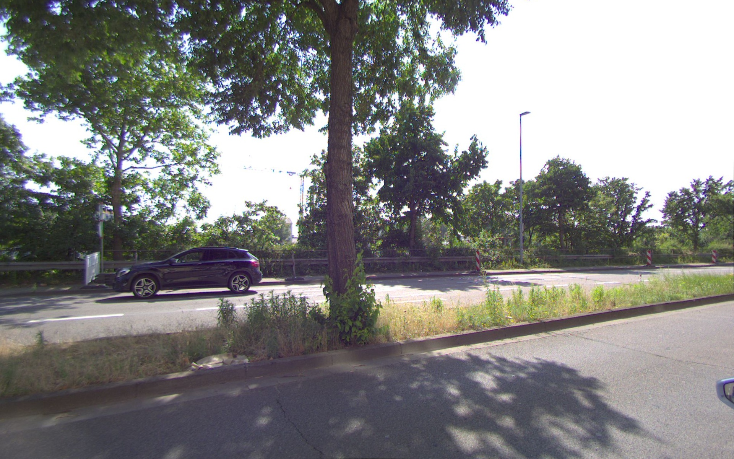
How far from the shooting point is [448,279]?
48.9 feet

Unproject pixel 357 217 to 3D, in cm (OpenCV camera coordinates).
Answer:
(-85, -98, 2633)

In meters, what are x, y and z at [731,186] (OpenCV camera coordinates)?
(38.21, -4.64, 39.76)

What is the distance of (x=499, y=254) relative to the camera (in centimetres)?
2515

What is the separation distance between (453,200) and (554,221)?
14.3 m

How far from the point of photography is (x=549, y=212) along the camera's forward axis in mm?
30209

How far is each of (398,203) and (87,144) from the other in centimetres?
1820

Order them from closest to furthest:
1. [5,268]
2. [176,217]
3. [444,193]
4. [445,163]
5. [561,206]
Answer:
[5,268] → [176,217] → [445,163] → [444,193] → [561,206]

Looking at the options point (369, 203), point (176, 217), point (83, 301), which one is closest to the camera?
point (83, 301)

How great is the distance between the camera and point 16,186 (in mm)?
15305

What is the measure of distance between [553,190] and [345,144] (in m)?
28.4

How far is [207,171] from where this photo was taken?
20.8 metres

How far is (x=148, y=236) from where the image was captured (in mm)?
17936

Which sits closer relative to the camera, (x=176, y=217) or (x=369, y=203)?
(x=176, y=217)

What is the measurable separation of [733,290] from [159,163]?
76.0 ft

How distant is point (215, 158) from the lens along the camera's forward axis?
2041 centimetres

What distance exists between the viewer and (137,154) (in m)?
18.6

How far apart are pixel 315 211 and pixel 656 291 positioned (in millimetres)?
17264

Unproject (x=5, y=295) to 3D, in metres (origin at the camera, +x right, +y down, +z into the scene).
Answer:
(-10.16, 1.70, 10.48)

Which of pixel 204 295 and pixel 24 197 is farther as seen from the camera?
pixel 24 197

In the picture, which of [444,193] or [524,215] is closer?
[444,193]

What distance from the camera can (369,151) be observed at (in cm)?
2515

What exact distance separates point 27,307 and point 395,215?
2003cm
